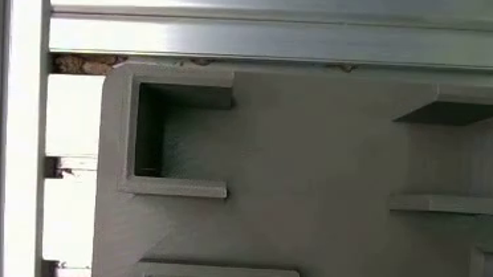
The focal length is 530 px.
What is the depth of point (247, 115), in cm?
19.4
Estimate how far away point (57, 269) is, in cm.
20.5
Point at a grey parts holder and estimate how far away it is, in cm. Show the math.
Location: (159, 93)
Opposite edges: (162, 194), (169, 69)
Apparent size = √((169 - 162)² + (194 - 69)²) = 125 px
Physical size ≈ 3.8 cm
Distance from the camera = focal length × physical size / apparent size = 530 × 3.8 / 125 = 16.1 cm
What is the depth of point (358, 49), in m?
0.20
